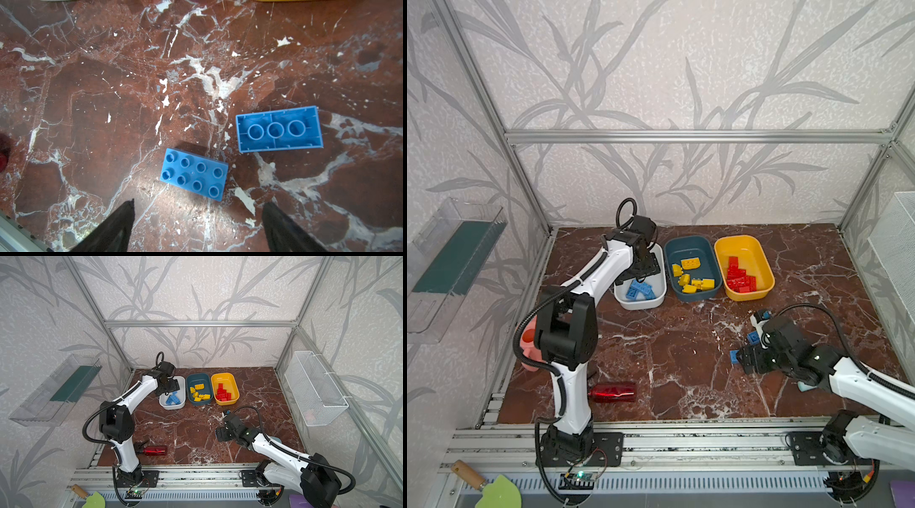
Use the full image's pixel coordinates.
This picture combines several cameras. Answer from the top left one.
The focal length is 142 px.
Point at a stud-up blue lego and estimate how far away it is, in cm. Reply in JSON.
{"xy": [194, 176], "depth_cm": 13.6}
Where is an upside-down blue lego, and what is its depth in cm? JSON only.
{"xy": [279, 128], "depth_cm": 12.3}
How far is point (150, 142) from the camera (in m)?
0.172
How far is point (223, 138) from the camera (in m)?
0.153
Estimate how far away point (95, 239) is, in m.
0.063
